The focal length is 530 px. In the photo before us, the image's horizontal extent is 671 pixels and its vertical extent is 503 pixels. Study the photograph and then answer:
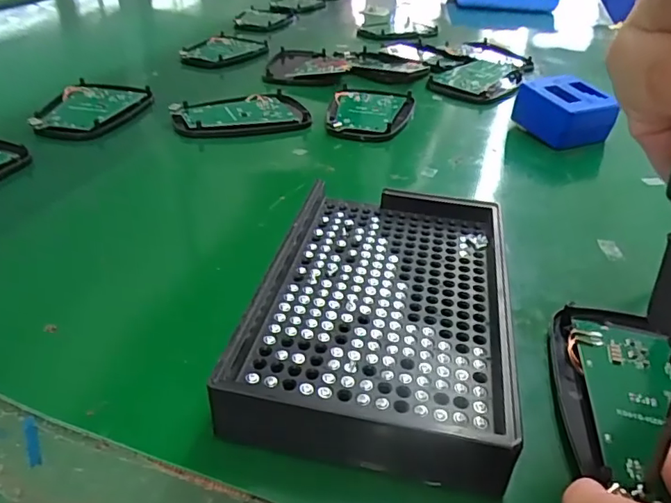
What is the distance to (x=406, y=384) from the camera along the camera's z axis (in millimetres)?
169

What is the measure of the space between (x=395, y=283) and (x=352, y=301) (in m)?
0.021

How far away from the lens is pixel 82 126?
1.171 ft

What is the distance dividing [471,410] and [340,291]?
0.227ft

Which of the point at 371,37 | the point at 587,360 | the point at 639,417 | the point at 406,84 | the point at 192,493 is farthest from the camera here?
the point at 371,37

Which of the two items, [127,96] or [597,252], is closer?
[597,252]

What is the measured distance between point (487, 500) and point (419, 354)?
0.160ft

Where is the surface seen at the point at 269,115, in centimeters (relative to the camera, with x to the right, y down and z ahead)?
(-4.8, -9.9, 38.2)

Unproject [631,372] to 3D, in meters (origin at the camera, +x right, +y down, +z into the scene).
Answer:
(0.107, 0.043, 0.189)

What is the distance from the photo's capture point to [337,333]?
187mm

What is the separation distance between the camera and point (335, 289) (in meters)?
0.208

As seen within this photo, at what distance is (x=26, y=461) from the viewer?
0.515 ft

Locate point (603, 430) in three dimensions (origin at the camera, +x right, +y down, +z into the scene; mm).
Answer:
(86, 57, 168)

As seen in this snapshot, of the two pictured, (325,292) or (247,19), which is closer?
(325,292)

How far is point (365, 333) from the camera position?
0.617 ft

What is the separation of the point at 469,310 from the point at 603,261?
102 mm

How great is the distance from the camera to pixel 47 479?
153mm

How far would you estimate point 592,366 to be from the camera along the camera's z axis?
191 millimetres

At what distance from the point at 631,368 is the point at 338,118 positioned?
0.260 meters

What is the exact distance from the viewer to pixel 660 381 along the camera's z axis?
0.610ft

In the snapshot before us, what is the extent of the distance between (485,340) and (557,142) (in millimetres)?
224

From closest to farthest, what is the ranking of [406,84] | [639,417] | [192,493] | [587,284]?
[192,493], [639,417], [587,284], [406,84]

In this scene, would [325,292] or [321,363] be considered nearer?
[321,363]
